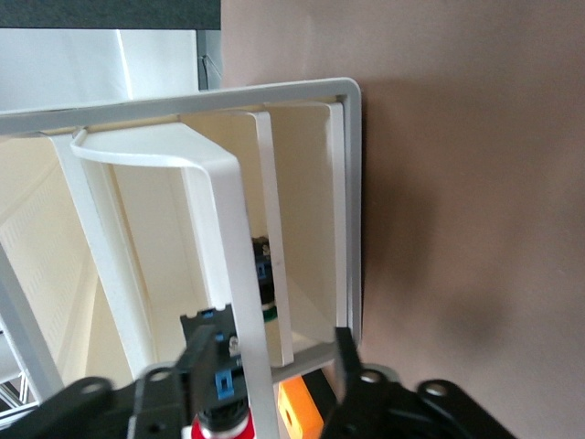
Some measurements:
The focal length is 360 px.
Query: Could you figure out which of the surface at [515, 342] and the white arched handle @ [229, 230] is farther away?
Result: The surface at [515, 342]
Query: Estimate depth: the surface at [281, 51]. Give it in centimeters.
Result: 43.4 centimeters
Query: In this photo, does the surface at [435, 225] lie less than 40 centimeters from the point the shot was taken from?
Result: Yes
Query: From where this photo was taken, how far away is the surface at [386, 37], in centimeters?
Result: 26.5 centimeters
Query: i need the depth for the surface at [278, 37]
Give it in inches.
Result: 17.1 inches
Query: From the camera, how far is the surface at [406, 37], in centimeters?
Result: 24.7 centimeters
